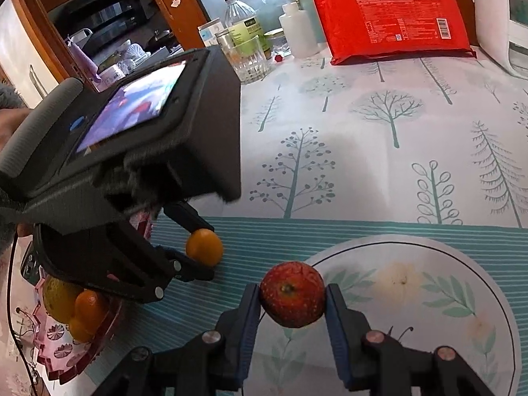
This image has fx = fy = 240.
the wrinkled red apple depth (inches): 4.2
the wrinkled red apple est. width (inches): 1.2
